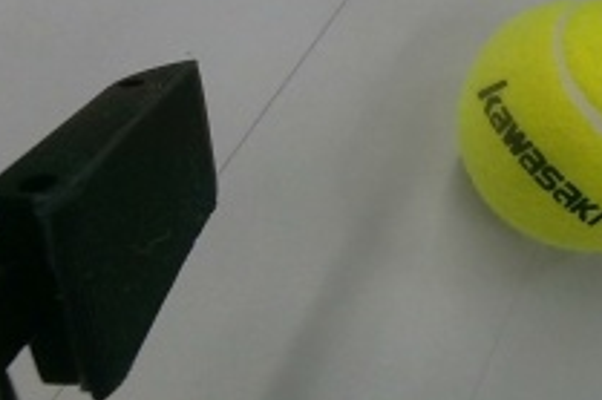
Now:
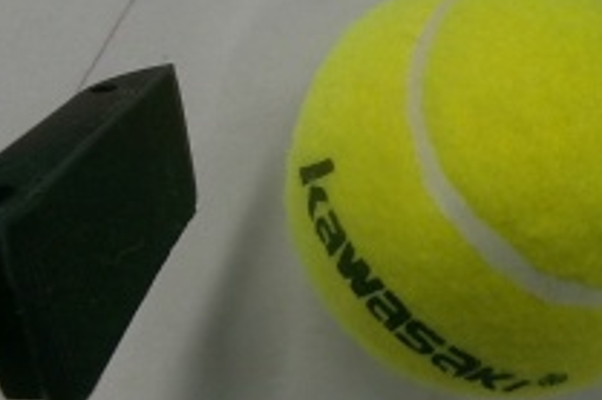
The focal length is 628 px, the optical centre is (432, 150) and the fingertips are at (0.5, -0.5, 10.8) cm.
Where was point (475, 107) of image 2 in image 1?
[591, 51]
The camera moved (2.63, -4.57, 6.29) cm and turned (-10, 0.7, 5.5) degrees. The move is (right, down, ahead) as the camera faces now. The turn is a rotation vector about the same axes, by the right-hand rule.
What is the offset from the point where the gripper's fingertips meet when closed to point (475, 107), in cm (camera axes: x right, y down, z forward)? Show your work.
Same point in image 1: (591, 51)
Lens distortion: small
With the camera's turn undone = (591, 51) rotated by (10, -0.7, -5.5) degrees = (574, -81)
Shift in y = -81 − 107 = -188 px
Pixels from centre = -81 − 150 = -231 px
Depth = (focal length × move down − pixels from centre × move ahead) ÷ shift = (628 × (-4.57) − (-231) × 6.29) ÷ (-188) = (-2869.96 − (-1452.99)) ÷ (-188) = -1416.97 ÷ (-188) = 7.5 cm
Right of the camera = (x − centre x) × depth ÷ focal length = (475 − 432) × 7.5 ÷ 628 = 0.5 cm
Down from the camera = (y − centre y) × depth ÷ focal length = (107 − 150) × 7.5 ÷ 628 = -0.5 cm
From the fingertips = (right, down, depth) − fingertips = (0.5, -0.5, 7.5) − (0.5, -0.5, 10.8) = (0.0, 0.0, -3.3) cm
Between the fingers? maybe
